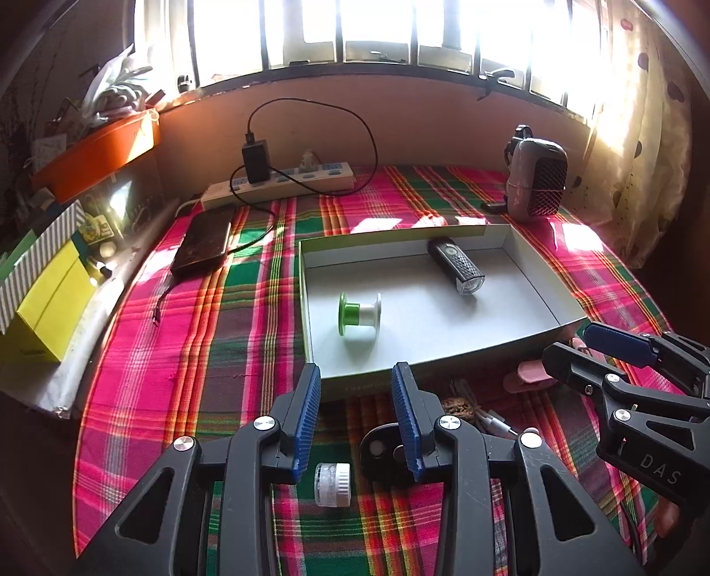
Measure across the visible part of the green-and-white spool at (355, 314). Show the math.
Real size ≈ 3.1 cm
Opposite edges: (338, 314), (380, 314)
Size in the image = 380 − 338 = 42 px
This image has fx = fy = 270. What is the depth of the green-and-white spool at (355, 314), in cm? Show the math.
Distance = focal length × real size / size in the image = 270 × 3.1 / 42 = 19.9 cm
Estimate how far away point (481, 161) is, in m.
0.513
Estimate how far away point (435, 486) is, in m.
0.136
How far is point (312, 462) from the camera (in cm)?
15.1
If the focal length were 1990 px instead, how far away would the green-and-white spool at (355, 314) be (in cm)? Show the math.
Distance = focal length × real size / size in the image = 1990 × 3.1 / 42 = 146.9 cm
